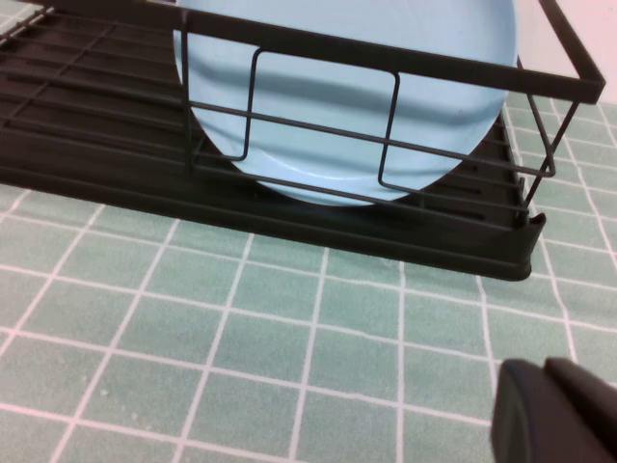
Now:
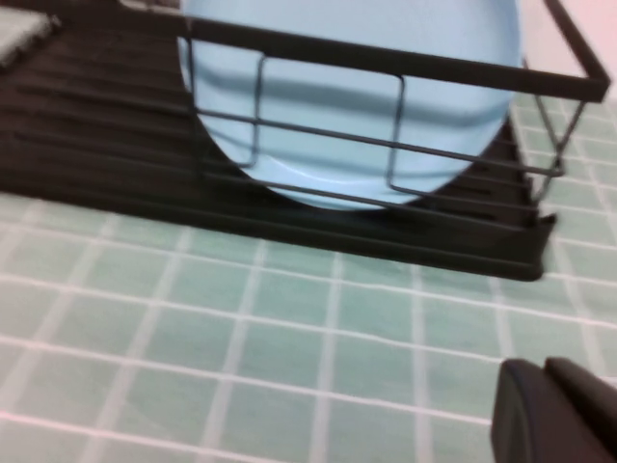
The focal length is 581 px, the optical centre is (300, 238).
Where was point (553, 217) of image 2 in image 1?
[542, 218]
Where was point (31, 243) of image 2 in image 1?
[18, 231]
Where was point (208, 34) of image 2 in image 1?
[203, 26]
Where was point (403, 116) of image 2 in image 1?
[396, 113]
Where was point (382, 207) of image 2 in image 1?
[372, 204]
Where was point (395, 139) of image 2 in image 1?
[388, 136]
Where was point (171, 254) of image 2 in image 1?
[158, 245]
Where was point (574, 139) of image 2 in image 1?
[565, 141]
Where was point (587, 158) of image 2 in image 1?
[578, 160]
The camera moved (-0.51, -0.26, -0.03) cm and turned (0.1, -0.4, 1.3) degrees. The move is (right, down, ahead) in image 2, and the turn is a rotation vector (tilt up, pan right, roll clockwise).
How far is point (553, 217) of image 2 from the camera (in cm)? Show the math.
Same point in image 1: (542, 218)
Lens distortion: small
With the camera's turn undone = (542, 218) rotated by (-0.1, 0.4, -1.3) degrees = (546, 213)
Disparity in x = 546 − 553 = -7 px, too small to triangulate
Depth by eye ≈ 37.5 cm
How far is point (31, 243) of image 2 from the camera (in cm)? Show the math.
Same point in image 1: (18, 231)
Lens distortion: small
With the camera's turn undone = (18, 231) rotated by (-0.1, 0.4, -1.3) degrees = (23, 238)
Disparity in x = 23 − 31 = -8 px, too small to triangulate
Depth by eye ≈ 36.4 cm
